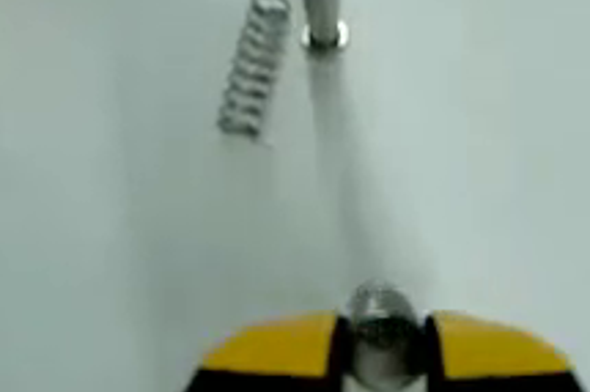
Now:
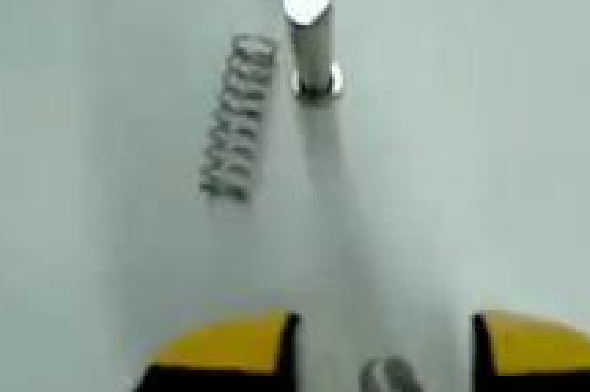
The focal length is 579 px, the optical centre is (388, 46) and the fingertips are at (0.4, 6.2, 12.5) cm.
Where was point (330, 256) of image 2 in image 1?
[332, 193]
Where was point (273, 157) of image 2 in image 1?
[283, 102]
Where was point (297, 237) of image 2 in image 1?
[304, 175]
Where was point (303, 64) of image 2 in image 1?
[313, 20]
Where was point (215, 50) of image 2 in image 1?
[235, 6]
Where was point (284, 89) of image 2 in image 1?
[295, 42]
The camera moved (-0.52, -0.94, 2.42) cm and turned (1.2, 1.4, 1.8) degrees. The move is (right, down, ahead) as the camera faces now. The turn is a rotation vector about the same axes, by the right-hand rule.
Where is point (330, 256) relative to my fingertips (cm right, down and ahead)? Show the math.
Match in image 1: (332, 193)
Lens distortion: too large to triangulate
Depth ≈ 16.8 cm
Right of the camera ≈ -1.8 cm
Down from the camera ≈ 6.4 cm
From the fingertips = (right, down, depth) - fingertips = (-1.8, 6.4, 16.8) - (0.4, 6.2, 12.5) = (-2.2, 0.2, 4.3) cm
Between the fingers? no
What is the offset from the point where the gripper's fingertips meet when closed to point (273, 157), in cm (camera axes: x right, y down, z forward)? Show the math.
Match in image 1: (283, 102)
Lens distortion: small
With the camera's turn undone = (283, 102) rotated by (-1.2, -1.4, -1.8) degrees = (270, 118)
Shift in y = 118 - 157 = -39 px
Pixels from centre = 118 - 46 = 72 px
Depth = (focal length * move down - pixels from centre * move ahead) / shift = (579 * (-0.94) - 72 * 2.42) / (-39) = (-544.26 - 174.24) / (-39) = -718.5 / (-39) = 18.4 cm
Right of the camera ≈ -3.8 cm
Down from the camera ≈ 3.6 cm
From the fingertips = (right, down, depth) - fingertips = (-3.8, 3.6, 18.4) - (0.4, 6.2, 12.5) = (-4.2, -2.6, 5.9) cm
Between the fingers? no
